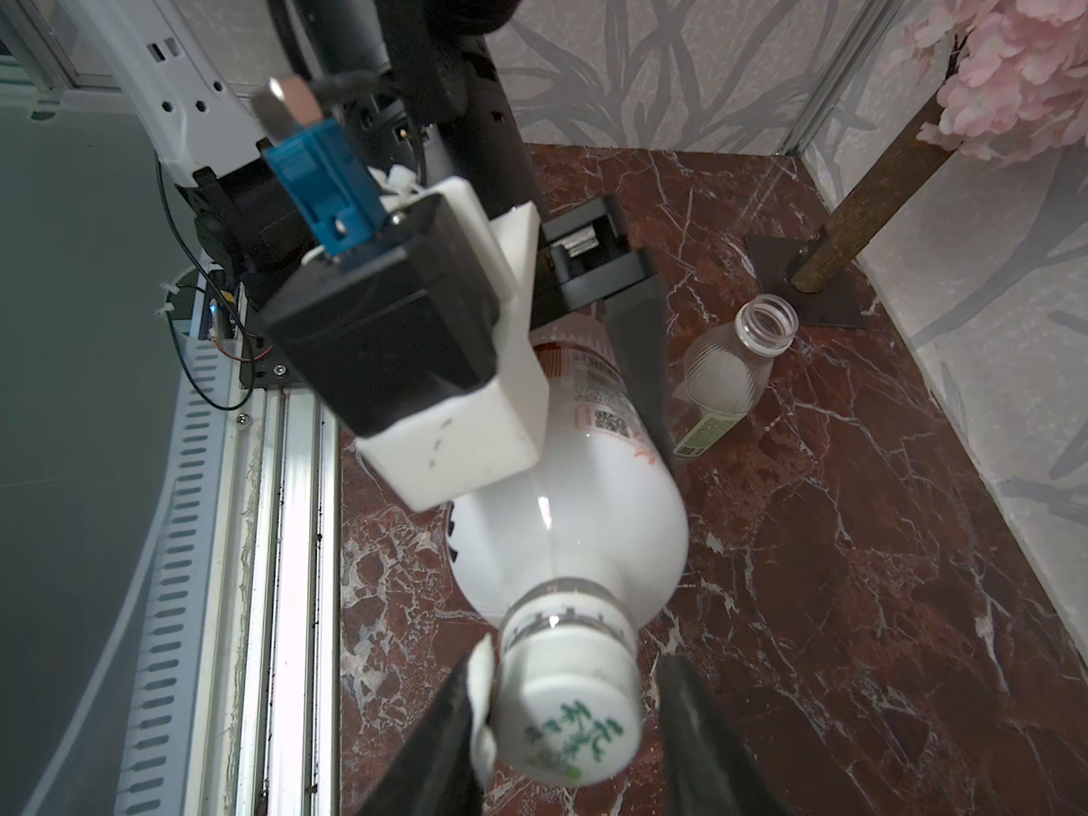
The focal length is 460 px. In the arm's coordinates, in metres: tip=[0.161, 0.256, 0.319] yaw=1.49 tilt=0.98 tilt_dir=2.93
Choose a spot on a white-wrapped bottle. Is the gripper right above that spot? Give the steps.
White-wrapped bottle: at (569, 508)
Going straight down, the gripper lands at: (573, 673)
Gap right in the image ≈ 0.001 m
Gap up in the image ≈ 0.035 m
Image right, in the arm's axes = (cos(yaw), sin(yaw)) = (cos(1.49), sin(1.49)) = (0.081, 0.997)
Image up, in the arm's axes = (-sin(yaw), cos(yaw)) = (-0.997, 0.081)
Move = gap right × image right + gap up × image up = 0.001 × (0.081, 0.997) + 0.035 × (-0.997, 0.081) = (-0.035, 0.004) m
Goal = tip + move = (0.161, 0.256) + (-0.035, 0.004) = (0.126, 0.260) m
Length of the move = √((-0.035)² + 0.004²) = 0.035 m
Lined up (within 0.02 m)? 0.035 ≥ 0.02, so no
